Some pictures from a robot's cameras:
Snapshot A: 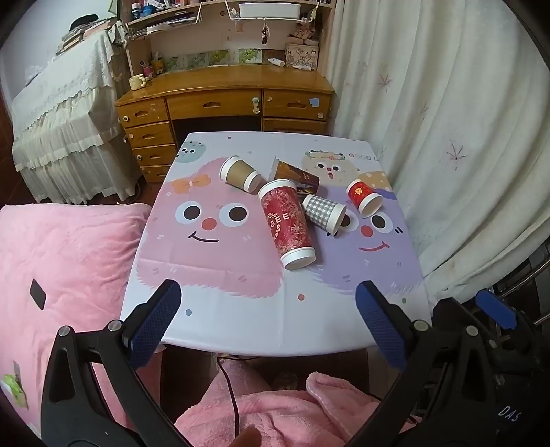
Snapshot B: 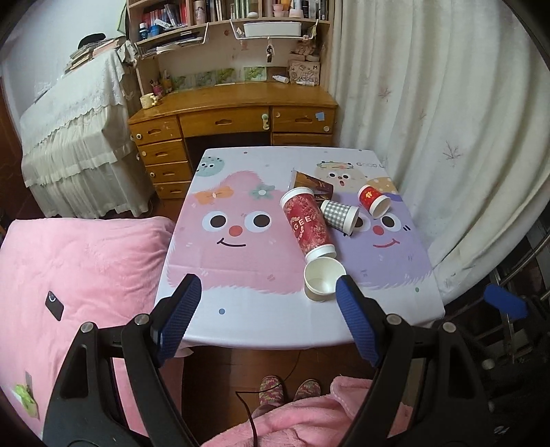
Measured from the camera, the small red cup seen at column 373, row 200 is 54.3 cm away.
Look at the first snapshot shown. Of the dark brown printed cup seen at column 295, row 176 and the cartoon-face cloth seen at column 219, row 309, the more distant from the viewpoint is the dark brown printed cup.
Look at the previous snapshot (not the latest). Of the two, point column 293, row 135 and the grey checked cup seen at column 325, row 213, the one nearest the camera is the grey checked cup seen at column 325, row 213.
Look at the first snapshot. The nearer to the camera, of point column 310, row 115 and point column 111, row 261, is point column 111, row 261.
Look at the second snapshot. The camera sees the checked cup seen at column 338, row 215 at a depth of 50.0 cm.
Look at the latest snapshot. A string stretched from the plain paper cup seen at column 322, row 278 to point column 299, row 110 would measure 103.8 cm.
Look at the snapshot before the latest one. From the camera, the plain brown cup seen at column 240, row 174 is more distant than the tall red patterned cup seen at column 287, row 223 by 11.5 cm.
